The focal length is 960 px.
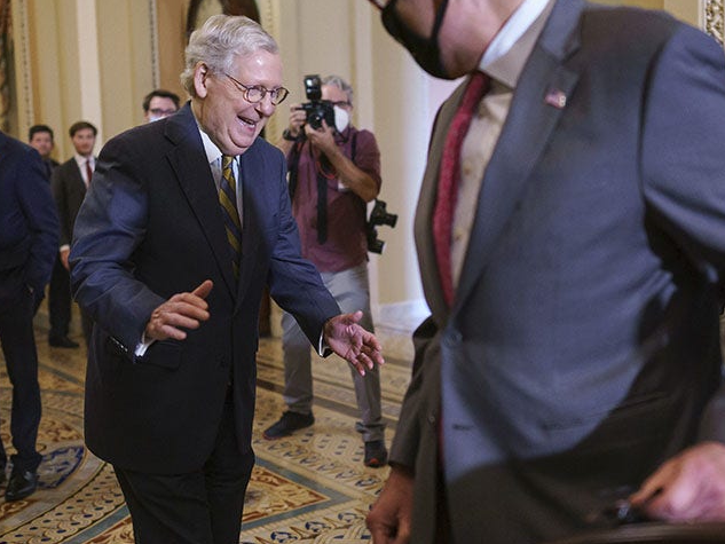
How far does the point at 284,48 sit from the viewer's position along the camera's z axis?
24.3ft

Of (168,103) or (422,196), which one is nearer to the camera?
(422,196)

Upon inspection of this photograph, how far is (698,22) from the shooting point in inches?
132

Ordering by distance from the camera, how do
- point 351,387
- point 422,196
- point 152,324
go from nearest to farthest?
point 422,196, point 152,324, point 351,387

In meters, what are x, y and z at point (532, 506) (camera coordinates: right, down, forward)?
(0.21, 0.29, 1.17)

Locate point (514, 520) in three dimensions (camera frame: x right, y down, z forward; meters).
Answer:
(0.19, 0.30, 1.17)

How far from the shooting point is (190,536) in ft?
7.28

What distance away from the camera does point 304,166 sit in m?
4.63

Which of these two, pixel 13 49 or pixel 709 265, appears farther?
pixel 13 49

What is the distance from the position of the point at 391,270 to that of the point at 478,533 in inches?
270

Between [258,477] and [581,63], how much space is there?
3.39 metres

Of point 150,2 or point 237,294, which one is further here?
point 150,2

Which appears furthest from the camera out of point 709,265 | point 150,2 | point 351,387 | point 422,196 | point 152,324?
point 150,2

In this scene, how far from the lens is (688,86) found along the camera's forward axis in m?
1.07

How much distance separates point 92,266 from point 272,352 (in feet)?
16.4

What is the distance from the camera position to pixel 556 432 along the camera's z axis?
1.13 meters

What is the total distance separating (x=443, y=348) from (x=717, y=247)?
1.18 ft

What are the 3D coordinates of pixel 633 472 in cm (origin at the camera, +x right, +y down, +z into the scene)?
(33, 24, 115)

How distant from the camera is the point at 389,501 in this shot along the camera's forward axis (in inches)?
55.7

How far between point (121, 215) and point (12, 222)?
2.15m

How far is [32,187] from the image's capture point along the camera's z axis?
420cm

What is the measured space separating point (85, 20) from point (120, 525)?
603cm

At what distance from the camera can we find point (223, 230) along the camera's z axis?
226 cm
